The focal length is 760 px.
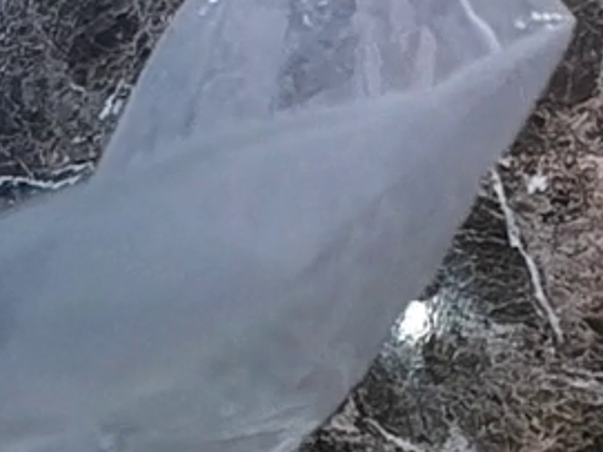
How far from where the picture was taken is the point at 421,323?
31.4 cm

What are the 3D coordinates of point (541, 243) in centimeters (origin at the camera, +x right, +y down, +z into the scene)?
(9.6, 0.6, 29.5)

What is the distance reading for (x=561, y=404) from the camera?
0.897 ft

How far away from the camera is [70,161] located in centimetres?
47.2

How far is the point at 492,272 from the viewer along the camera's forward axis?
0.997 feet

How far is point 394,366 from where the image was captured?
31.5 centimetres

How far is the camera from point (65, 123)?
0.484 m

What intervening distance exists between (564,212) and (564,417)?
0.078m

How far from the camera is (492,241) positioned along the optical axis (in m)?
0.307

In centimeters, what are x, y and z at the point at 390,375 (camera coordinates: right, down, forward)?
(3.8, 6.1, 31.6)

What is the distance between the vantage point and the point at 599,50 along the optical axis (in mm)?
300

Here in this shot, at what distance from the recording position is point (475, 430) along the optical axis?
28.9 cm

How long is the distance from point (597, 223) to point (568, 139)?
0.037 metres

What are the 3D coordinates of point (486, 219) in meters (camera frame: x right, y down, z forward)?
(0.077, -0.003, 0.311)
